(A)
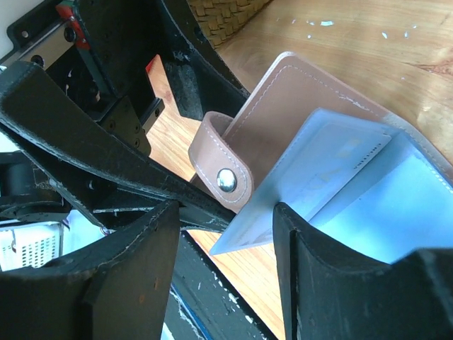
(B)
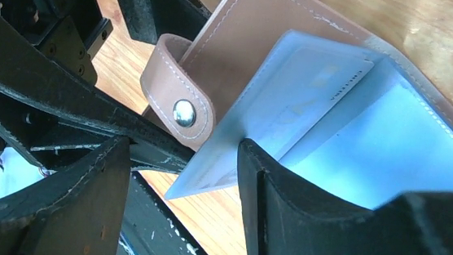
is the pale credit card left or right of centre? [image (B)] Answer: right
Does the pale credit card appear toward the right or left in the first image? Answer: right
